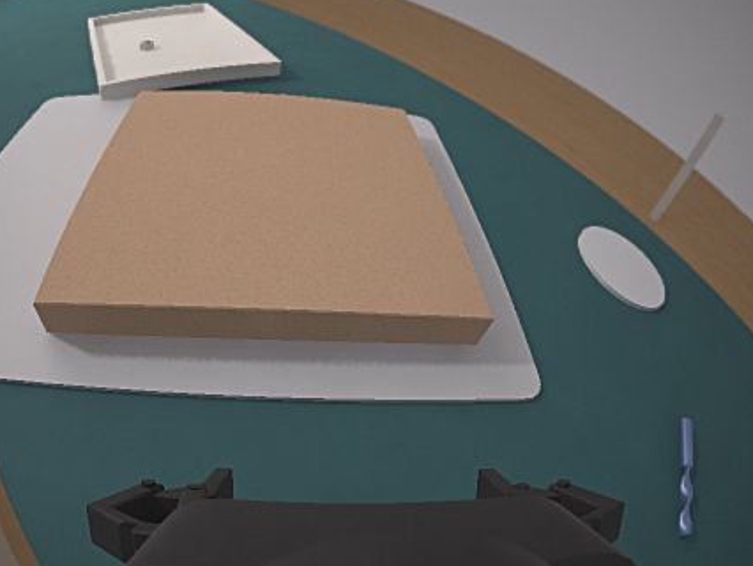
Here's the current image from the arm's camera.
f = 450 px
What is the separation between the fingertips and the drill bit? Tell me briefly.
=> I estimate 21.1 cm.
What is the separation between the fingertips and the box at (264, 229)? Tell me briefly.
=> I estimate 14.1 cm.
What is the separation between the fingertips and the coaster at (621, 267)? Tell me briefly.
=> I estimate 30.1 cm.
